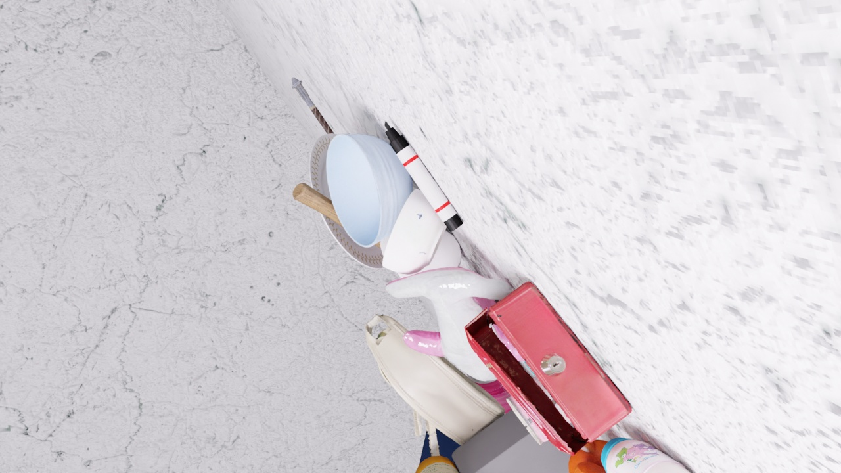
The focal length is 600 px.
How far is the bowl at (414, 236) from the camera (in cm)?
74.1
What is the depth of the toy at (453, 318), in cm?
79.3
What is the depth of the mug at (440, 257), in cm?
84.9
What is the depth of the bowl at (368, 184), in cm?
79.7
